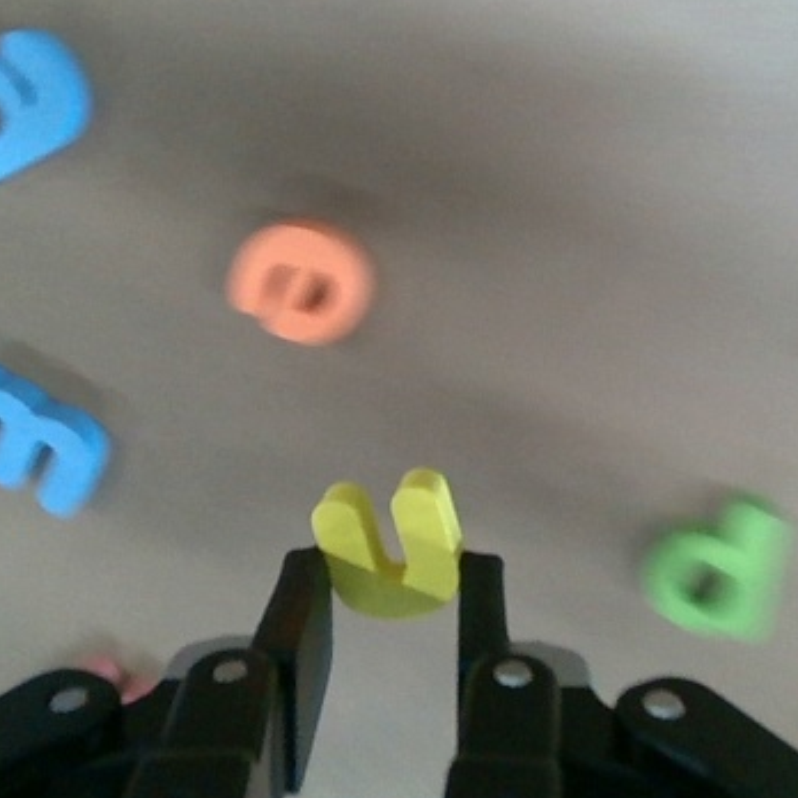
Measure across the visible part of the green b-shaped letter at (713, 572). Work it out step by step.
Physical span: about 2.8 cm
Edge pixels: (704, 635), (724, 508)
Span in the image = sqrt((724 - 704)^2 + (635 - 508)^2) = 129 px
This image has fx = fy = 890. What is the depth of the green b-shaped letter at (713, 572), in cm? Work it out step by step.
Depth = focal length * physical span / span in the image = 890 * 2.8 / 129 = 19.3 cm
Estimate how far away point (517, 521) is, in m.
0.204
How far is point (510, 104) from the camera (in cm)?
17.5
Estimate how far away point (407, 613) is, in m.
0.150
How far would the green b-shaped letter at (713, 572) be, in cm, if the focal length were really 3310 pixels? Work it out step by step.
Depth = focal length * physical span / span in the image = 3310 * 2.8 / 129 = 71.8 cm
